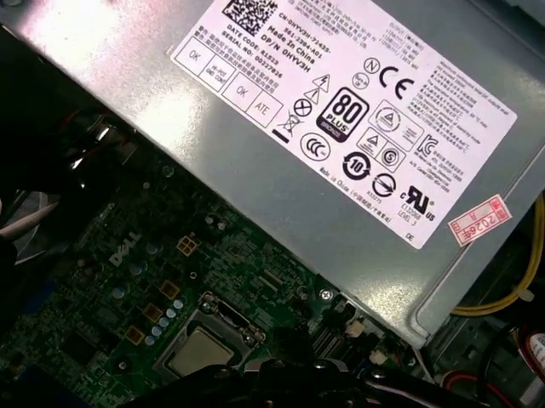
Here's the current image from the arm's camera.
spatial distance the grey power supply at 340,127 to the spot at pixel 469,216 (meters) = 0.039
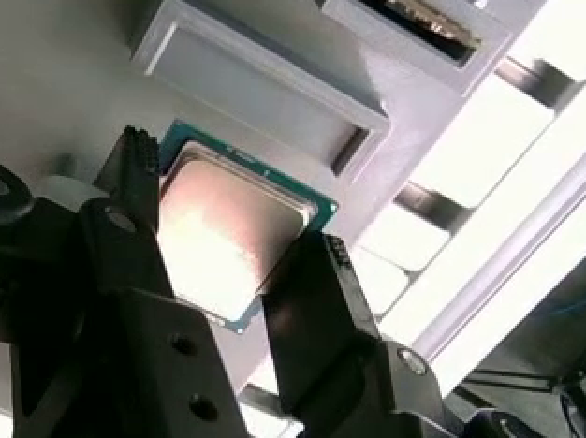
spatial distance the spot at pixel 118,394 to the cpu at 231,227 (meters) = 0.074
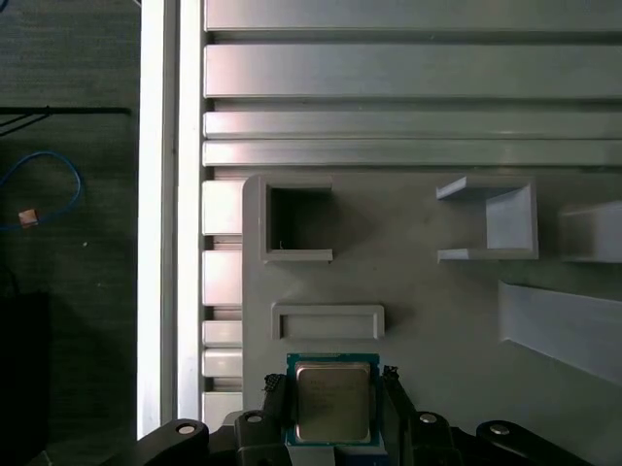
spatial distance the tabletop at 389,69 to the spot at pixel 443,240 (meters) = 0.103
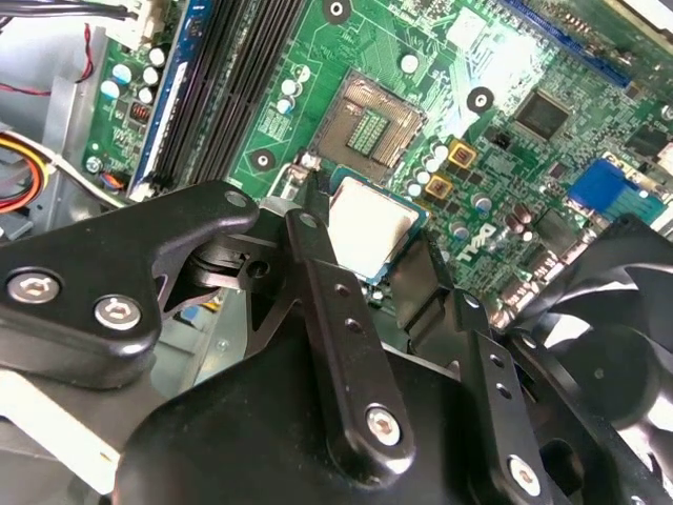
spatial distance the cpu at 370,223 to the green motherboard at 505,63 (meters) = 0.100
